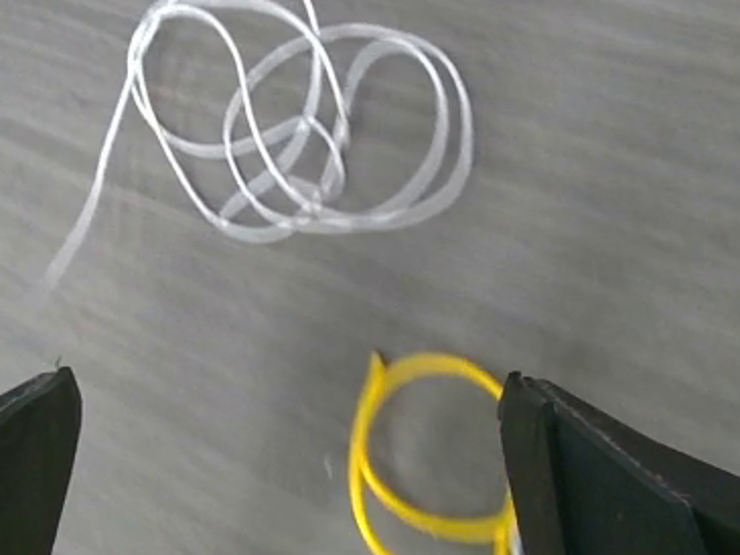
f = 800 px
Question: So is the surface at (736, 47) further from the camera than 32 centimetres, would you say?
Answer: no

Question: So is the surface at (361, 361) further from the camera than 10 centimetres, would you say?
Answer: yes

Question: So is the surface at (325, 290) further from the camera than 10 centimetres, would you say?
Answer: yes

